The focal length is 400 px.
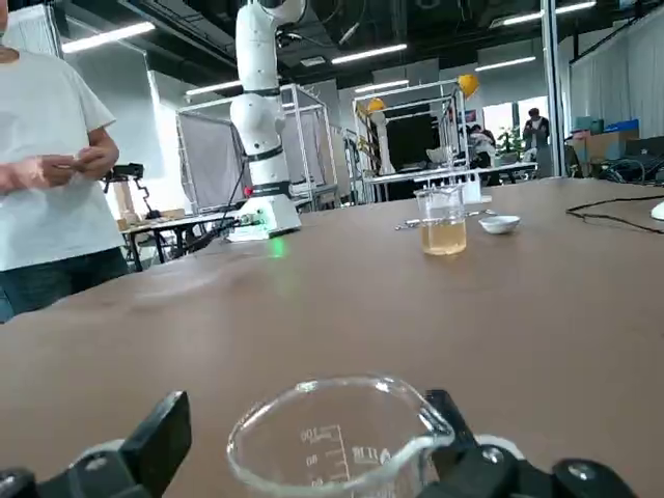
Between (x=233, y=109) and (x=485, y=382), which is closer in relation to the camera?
(x=485, y=382)

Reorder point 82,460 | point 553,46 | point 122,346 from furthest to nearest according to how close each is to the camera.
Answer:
point 553,46 → point 122,346 → point 82,460

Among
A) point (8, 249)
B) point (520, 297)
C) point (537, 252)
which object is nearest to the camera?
point (520, 297)

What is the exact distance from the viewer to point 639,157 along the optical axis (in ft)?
4.075

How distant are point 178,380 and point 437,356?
207 millimetres

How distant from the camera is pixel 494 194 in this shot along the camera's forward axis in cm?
137.9

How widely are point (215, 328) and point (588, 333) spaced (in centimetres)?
35.3

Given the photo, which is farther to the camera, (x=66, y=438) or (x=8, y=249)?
(x=8, y=249)

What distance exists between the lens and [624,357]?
260mm

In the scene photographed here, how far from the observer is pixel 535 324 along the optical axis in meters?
0.330

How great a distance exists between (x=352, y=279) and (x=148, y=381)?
0.301 metres

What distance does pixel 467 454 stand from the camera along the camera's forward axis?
4.15 inches

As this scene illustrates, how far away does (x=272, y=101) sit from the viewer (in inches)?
44.50

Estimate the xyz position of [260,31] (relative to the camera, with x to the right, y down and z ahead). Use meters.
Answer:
(-0.196, -0.594, 1.081)

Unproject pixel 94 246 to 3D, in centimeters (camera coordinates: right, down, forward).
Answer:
(-71.4, -1.3, 119.6)

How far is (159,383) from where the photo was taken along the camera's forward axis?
1.067 feet

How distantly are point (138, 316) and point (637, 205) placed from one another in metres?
0.894

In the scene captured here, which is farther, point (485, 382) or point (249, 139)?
point (249, 139)

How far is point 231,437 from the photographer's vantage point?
0.239 metres

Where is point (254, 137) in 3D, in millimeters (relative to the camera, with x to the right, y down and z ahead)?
(-219, -316, 1117)

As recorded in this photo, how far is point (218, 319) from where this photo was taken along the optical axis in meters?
0.470

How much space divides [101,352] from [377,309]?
0.958ft

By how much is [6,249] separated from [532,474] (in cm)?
131.4
